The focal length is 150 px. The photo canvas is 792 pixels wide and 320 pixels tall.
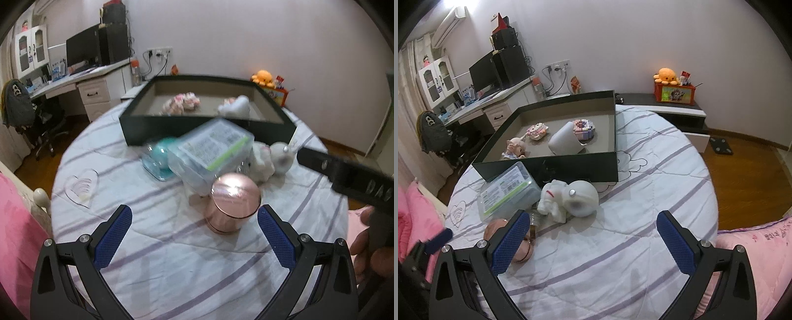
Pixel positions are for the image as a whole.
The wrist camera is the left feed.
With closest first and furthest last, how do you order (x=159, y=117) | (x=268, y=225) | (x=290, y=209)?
(x=268, y=225) < (x=290, y=209) < (x=159, y=117)

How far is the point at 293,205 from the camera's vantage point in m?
0.16

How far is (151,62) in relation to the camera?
1182mm

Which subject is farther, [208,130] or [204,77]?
[204,77]

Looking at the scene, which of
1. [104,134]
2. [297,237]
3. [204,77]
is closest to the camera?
[297,237]

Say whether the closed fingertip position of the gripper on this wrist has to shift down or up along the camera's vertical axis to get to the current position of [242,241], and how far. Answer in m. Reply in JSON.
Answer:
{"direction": "down", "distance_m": 0.047}

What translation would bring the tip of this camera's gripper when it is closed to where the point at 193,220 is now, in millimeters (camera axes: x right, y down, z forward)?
(0, 28, 23)

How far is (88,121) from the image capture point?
1.64 meters

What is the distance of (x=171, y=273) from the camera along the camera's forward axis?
0.369 feet

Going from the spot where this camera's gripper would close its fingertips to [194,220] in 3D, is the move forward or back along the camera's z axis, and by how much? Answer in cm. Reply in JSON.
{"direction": "forward", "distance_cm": 2.4}

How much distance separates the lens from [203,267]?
0.386ft

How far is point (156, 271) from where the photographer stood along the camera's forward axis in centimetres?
11.2

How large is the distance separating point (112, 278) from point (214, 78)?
451mm

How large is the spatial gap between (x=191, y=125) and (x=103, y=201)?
0.16 metres

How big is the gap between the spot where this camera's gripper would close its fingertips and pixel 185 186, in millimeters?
48

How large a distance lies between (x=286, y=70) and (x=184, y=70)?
1.01 meters

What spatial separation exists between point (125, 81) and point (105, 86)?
0.921ft

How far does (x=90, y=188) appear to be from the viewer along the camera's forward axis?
0.563 ft

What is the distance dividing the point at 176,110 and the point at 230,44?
1264 millimetres

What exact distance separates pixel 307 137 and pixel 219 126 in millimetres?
251

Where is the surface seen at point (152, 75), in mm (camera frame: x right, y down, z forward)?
(-402, -846, 1286)

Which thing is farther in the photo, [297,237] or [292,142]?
[292,142]

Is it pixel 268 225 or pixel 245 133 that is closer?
pixel 268 225

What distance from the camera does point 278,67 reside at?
1.07 m

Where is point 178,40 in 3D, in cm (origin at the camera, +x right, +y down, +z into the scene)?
(-13.3, -107.5, 102.6)

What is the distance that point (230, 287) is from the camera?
10.2 centimetres

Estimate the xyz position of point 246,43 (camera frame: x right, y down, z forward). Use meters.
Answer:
(0.469, -1.045, 0.970)
